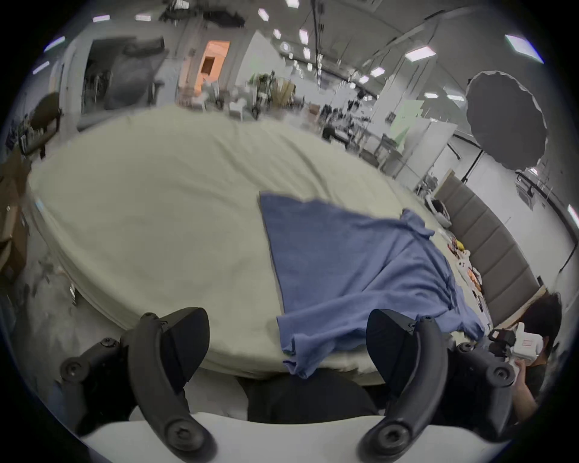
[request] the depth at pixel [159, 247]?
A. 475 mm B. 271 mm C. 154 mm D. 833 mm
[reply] C.
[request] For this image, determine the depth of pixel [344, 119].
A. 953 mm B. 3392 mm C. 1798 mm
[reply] B.
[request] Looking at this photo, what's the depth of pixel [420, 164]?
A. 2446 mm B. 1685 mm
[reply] A.
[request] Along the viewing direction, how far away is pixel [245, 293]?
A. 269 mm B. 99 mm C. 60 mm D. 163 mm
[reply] D.
